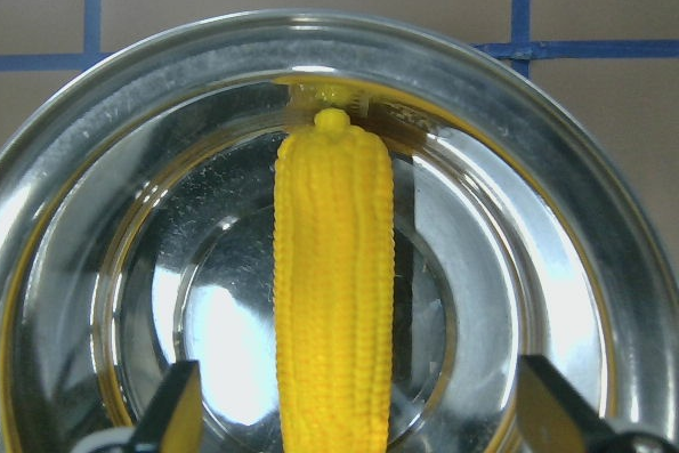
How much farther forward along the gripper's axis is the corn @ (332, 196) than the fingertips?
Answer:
48 mm.
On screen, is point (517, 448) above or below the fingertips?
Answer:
Below.
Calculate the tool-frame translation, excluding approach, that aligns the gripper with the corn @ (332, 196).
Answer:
Left by 6 mm, then up by 48 mm.
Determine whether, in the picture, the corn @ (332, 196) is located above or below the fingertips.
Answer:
Above.
